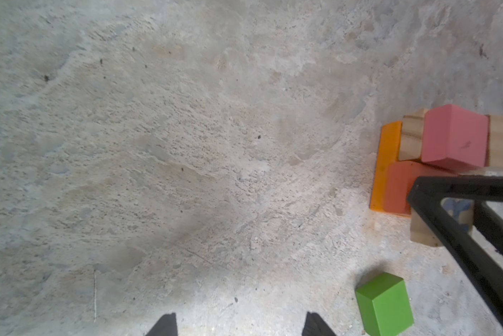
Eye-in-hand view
If the pink cube seen at x=455, y=129 must end up exactly halfway across the photo, which way does it travel, left or right?
left
If you kept only the pixel columns with index above width / 2, would the pink cube seen at x=455, y=129 still be visible?
yes
